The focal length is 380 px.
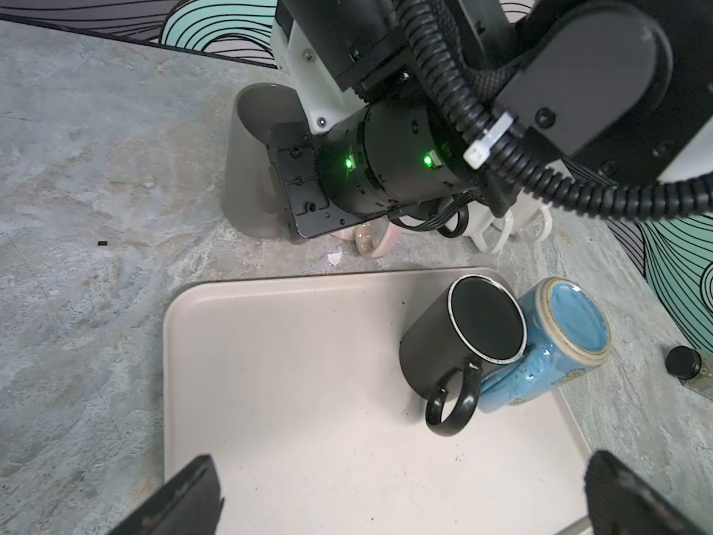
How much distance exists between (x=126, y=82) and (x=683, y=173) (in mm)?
527

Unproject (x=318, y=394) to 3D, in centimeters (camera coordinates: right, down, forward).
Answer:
(-3.0, 10.1, 33.8)

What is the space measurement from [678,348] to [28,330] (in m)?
0.73

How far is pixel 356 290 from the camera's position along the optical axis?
0.41m

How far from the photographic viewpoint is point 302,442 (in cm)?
31.5

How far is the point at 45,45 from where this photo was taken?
0.44 meters

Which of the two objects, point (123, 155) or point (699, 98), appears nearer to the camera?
point (699, 98)

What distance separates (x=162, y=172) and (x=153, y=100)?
10.5 centimetres

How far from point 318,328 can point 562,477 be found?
281mm

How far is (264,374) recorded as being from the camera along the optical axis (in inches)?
13.08

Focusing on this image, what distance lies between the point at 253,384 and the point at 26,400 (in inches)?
5.53

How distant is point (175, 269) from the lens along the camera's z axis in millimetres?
357

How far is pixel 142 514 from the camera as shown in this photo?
80mm

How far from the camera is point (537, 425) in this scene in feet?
1.28

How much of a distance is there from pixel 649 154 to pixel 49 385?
36.5 cm

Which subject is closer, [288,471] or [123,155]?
[288,471]

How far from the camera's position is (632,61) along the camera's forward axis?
9.7cm

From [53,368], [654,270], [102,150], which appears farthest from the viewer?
[654,270]

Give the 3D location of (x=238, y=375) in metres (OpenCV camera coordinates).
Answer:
(-0.093, 0.081, 0.327)

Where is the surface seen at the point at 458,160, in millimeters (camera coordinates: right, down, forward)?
(44, -42, 155)

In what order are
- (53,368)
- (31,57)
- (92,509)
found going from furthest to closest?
1. (31,57)
2. (53,368)
3. (92,509)

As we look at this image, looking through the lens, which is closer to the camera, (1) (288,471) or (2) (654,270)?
(1) (288,471)

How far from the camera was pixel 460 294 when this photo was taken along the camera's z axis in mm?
324
